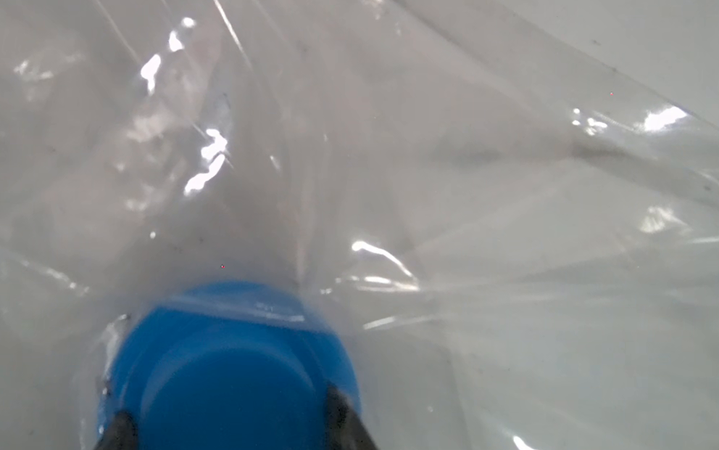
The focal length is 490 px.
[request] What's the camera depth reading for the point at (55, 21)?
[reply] 8.7 centimeters
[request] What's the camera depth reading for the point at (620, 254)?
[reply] 14.2 centimeters
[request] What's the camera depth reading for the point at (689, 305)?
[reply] 15.0 centimeters
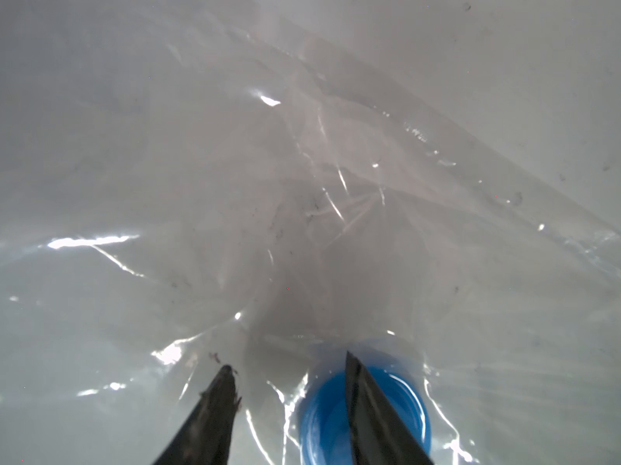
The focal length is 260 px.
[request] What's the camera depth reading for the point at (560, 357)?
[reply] 12.6 centimeters
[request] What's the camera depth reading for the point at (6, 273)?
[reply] 9.5 centimeters
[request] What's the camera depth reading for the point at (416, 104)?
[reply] 11.8 centimeters
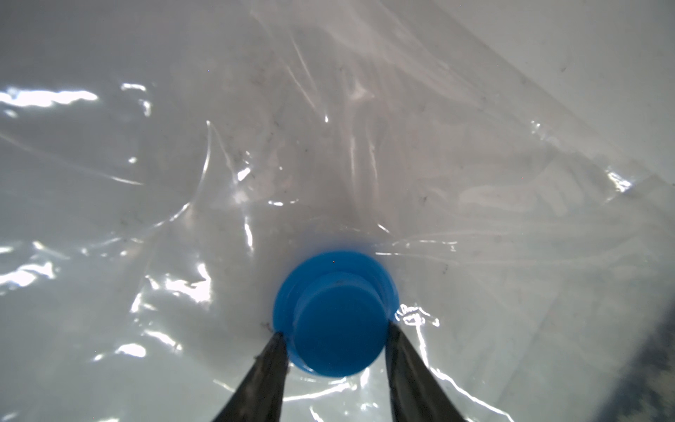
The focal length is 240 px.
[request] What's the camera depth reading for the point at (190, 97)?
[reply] 8.8 centimeters
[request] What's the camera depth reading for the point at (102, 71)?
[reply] 8.3 centimeters
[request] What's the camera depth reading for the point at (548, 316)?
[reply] 12.4 centimeters
